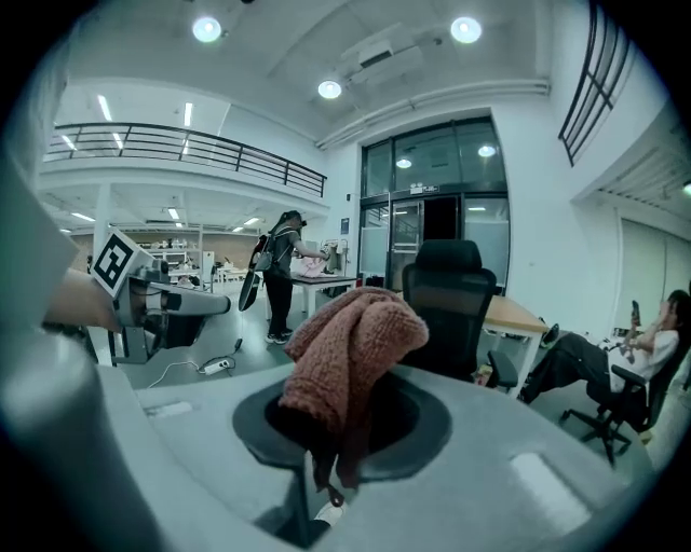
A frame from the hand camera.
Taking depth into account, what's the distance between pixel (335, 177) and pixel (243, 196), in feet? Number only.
8.7

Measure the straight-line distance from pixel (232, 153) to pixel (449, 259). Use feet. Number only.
14.6

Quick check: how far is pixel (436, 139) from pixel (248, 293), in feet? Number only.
15.7

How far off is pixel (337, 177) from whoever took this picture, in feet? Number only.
14.1

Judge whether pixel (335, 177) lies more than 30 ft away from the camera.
no

